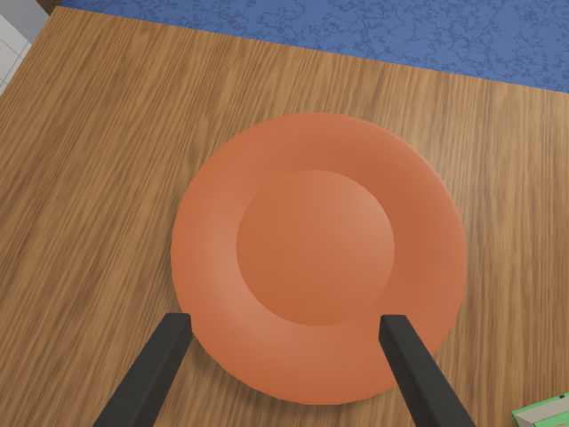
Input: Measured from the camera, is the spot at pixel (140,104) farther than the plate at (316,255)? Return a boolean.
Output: true
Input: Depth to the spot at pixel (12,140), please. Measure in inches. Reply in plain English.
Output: From the viewpoint of this photo, the spot at pixel (12,140) is 12.4 inches away.
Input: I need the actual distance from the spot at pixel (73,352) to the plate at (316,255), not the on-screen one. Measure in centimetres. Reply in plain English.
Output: A string stretched from the spot at pixel (73,352) to the plate at (316,255) would measure 22.0 centimetres.
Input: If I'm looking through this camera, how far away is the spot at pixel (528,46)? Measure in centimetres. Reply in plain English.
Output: The spot at pixel (528,46) is at a depth of 140.6 centimetres.
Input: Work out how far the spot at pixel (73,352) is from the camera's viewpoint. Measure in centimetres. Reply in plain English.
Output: The distance from the camera to the spot at pixel (73,352) is 25.1 centimetres.
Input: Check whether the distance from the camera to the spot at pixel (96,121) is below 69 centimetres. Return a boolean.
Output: true
